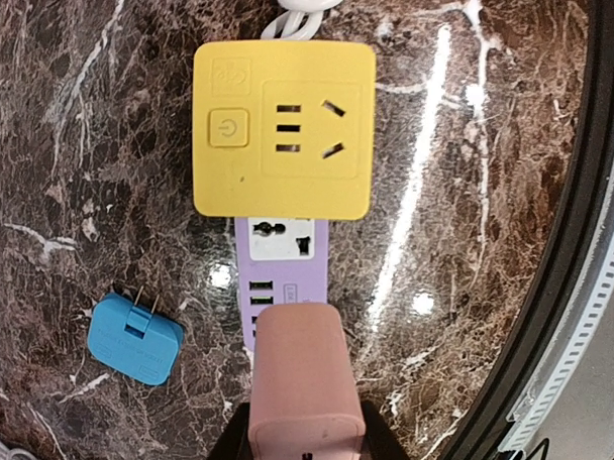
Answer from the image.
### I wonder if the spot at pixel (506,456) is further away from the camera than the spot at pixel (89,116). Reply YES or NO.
YES.

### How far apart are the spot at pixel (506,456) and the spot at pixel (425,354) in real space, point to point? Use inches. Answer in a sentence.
Going straight from the spot at pixel (506,456) to the spot at pixel (425,354) covers 9.5 inches.

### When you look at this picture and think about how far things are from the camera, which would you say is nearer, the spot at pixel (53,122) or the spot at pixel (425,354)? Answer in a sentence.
Weighing the spot at pixel (53,122) against the spot at pixel (425,354) for camera distance, the nearer is the spot at pixel (53,122).

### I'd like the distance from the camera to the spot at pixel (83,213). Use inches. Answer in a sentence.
From the viewpoint of this photo, the spot at pixel (83,213) is 7.7 inches away.

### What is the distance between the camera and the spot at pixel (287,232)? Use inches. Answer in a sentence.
The distance from the camera to the spot at pixel (287,232) is 7.0 inches.

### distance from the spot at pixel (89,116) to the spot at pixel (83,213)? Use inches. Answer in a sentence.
Going straight from the spot at pixel (89,116) to the spot at pixel (83,213) covers 2.5 inches.

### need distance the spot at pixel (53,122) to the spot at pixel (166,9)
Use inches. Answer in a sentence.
In the real scene, the spot at pixel (53,122) and the spot at pixel (166,9) are separated by 4.1 inches, point to point.

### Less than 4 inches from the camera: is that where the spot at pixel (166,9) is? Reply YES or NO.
NO.

